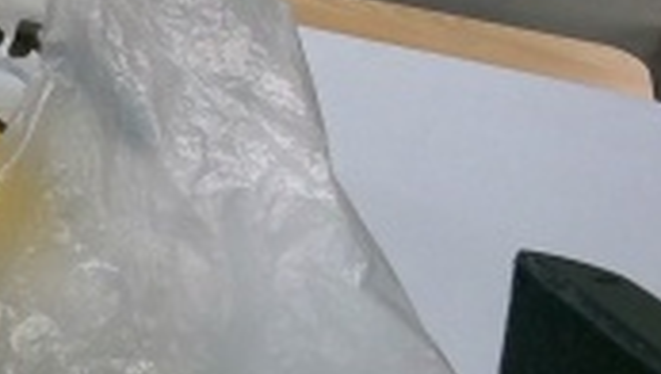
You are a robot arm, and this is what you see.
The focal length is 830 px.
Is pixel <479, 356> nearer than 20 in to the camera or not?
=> Yes.
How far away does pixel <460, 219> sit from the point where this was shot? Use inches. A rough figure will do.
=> 13 in.
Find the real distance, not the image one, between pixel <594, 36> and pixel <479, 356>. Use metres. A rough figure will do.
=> 1.75 m.
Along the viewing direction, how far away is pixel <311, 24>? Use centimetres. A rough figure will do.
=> 48 cm.
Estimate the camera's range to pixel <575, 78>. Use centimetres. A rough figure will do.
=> 48 cm.
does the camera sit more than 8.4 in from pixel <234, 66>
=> No.
